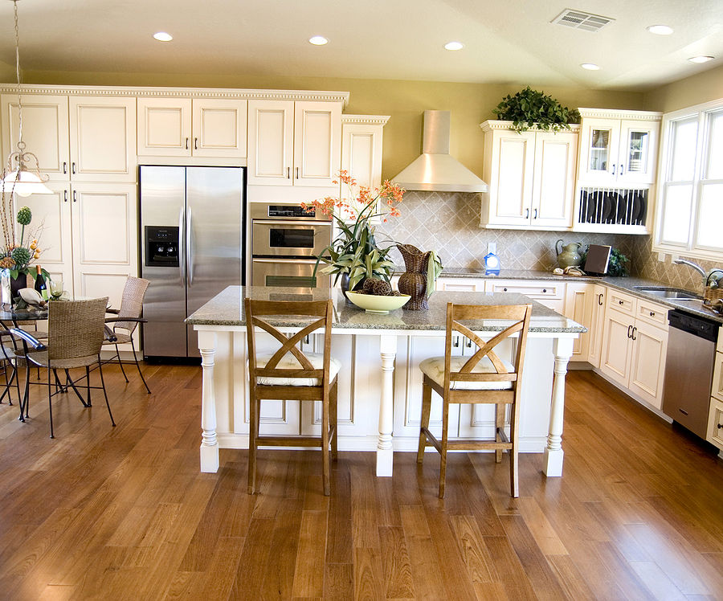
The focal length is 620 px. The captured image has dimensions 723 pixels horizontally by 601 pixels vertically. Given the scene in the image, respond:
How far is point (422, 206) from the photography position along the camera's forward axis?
5.96m

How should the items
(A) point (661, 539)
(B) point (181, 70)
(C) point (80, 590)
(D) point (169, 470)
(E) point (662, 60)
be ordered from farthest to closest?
(B) point (181, 70)
(E) point (662, 60)
(D) point (169, 470)
(A) point (661, 539)
(C) point (80, 590)

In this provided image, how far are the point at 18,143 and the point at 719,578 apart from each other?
5.77 m

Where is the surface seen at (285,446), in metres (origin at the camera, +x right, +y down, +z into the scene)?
(-0.37, 0.71, 2.99)

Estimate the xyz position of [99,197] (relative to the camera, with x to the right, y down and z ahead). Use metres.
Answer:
(-2.30, -0.90, 5.40)

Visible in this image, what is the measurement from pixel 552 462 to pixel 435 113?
3.52 meters

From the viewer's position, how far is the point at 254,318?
2.86m

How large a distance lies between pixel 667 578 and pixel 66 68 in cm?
601

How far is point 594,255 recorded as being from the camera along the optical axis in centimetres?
578

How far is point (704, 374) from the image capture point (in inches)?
150

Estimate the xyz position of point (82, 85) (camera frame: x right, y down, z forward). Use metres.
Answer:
(-2.43, -1.87, 5.38)

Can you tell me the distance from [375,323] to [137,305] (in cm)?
233

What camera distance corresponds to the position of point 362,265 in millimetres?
3375

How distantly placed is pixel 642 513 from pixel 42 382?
433 centimetres

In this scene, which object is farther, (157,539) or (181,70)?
(181,70)

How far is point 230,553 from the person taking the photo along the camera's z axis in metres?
2.50

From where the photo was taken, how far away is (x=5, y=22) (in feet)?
14.6

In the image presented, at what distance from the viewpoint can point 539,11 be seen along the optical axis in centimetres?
401

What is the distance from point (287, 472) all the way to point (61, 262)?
11.1 feet

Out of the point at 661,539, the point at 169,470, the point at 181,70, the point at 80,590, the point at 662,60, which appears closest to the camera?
the point at 80,590

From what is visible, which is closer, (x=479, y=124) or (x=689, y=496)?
(x=689, y=496)

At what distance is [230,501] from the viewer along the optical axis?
116 inches

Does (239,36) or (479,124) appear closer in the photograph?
(239,36)
